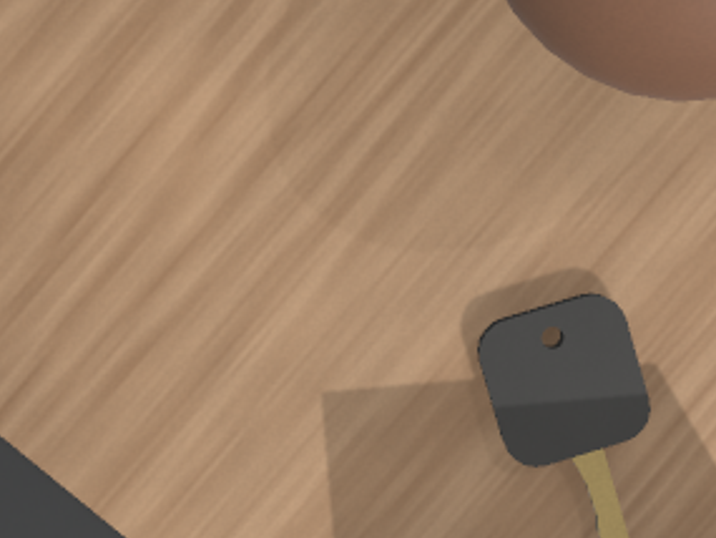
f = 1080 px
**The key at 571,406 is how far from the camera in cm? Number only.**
19.4

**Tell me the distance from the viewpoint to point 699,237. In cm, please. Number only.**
19.5

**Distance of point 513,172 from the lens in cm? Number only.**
19.5

